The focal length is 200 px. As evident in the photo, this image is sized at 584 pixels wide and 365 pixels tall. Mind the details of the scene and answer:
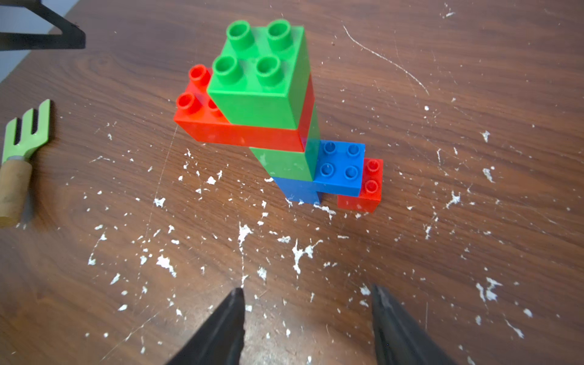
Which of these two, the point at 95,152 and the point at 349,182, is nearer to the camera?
the point at 349,182

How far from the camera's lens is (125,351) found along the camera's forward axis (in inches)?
7.06

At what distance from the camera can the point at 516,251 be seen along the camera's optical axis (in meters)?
0.155

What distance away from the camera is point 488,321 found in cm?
14.5

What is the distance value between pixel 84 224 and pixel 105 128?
123 millimetres

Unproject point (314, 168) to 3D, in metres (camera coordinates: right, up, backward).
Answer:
(0.009, 0.010, -0.137)

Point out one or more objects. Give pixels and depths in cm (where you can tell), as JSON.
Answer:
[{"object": "giraffe", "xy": [268, 95], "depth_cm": 7.2}, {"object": "red leg brick", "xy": [363, 192]}, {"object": "wooden handle", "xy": [14, 190]}]

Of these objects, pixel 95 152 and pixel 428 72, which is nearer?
pixel 428 72

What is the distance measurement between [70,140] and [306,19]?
0.360 m

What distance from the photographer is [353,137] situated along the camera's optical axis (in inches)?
8.27

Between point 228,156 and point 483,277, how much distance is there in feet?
0.815

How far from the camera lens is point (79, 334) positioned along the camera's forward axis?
0.628 feet

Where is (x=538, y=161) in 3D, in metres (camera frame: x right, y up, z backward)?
(0.200, 0.018, -0.173)

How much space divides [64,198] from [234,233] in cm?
23.2

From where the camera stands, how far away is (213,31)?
309mm

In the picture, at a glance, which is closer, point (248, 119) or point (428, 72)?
point (248, 119)

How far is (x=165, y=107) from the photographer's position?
0.271 m

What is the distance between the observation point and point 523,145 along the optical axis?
0.587ft
